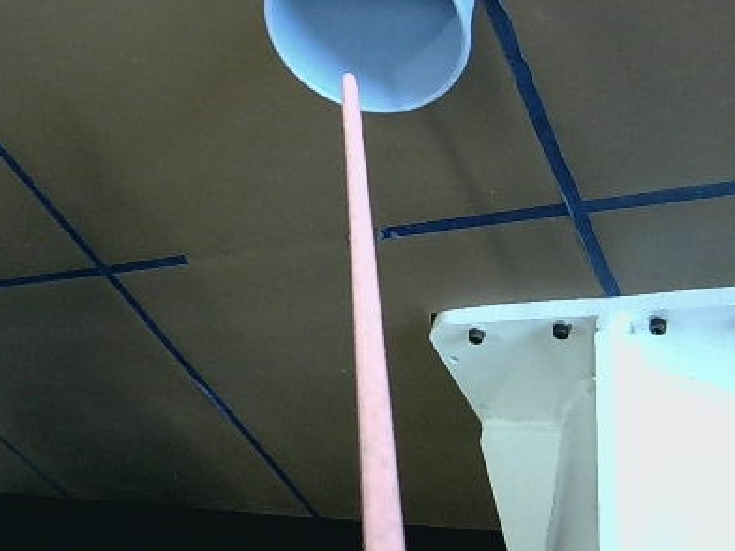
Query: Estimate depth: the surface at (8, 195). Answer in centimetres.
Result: approx. 67.7 centimetres
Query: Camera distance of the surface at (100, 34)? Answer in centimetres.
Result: approx. 51.8 centimetres
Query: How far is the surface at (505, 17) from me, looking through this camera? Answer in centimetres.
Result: approx. 43.4 centimetres
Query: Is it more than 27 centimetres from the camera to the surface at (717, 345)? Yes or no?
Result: yes
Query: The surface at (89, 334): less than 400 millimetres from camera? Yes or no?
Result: no
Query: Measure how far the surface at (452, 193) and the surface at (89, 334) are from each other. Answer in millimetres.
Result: approx. 427 millimetres
